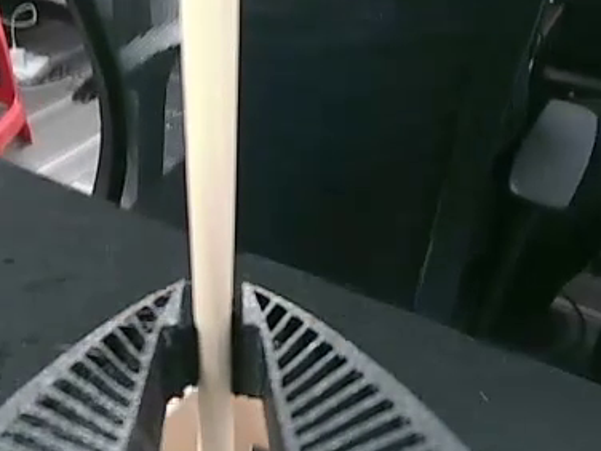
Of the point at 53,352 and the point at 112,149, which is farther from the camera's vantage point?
the point at 112,149

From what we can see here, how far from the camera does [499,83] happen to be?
1.775 ft

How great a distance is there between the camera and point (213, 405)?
13.1 centimetres

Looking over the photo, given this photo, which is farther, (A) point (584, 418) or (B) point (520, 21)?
(B) point (520, 21)

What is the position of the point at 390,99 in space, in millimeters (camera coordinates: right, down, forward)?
(72, -100, 578)

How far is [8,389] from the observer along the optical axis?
34.9 centimetres

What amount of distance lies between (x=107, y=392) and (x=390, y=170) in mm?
536

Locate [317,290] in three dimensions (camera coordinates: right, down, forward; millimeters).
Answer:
(9, 37, 421)

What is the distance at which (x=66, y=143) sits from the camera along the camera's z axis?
1.598 m

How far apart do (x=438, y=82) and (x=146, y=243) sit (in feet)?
0.857

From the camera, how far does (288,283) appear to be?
1.387 ft

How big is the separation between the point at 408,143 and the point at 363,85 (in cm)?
6.2

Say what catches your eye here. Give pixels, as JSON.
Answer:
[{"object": "chopstick", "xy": [210, 90]}]

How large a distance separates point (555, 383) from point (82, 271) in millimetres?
262

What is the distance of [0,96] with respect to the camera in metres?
1.485

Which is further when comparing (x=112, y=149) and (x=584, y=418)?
(x=112, y=149)

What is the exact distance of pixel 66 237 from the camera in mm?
437

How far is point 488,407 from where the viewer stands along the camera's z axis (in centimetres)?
37.0
